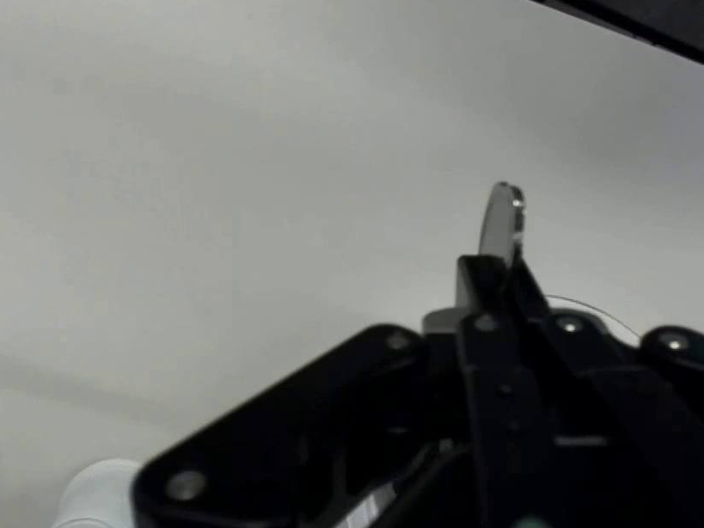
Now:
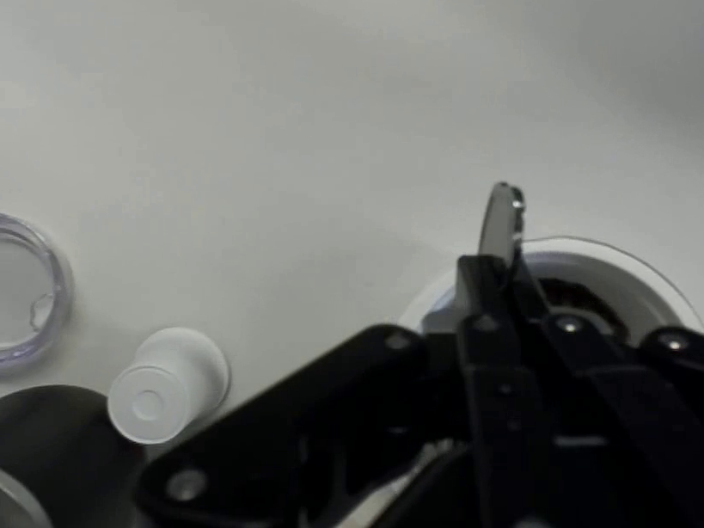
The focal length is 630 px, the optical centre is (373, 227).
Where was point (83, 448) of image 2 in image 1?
out of view
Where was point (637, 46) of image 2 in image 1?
[550, 98]
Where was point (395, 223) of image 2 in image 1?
[335, 308]
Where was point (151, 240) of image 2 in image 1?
[68, 366]
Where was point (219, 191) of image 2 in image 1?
[139, 301]
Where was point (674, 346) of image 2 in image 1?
on the gripper
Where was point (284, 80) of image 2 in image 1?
[197, 173]
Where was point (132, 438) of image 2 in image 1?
out of view
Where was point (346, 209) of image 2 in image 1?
[281, 301]
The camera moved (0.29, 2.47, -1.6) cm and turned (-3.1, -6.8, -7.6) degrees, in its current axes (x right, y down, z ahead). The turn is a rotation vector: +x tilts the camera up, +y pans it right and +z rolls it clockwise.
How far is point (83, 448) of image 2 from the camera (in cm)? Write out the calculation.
In image 1: out of view, so can't triangulate
Estimated depth ≈ 26.4 cm
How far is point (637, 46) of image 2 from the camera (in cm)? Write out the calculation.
In image 1: (550, 98)
Lens distortion: small
Without the rotation = (550, 98) rotated by (3.1, 6.8, 7.6) degrees = (655, 87)
Disparity in y = 87 − 46 = 41 px
Pixels from centre = 87 − 227 = -140 px
Depth = (focal length × move down − pixels from centre × move ahead) ÷ disparity = (630 × 2.47 − (-140) × (-1.6)) ÷ 41 = (1556.1 − 224) ÷ 41 = 1332.1 ÷ 41 = 32.5 cm
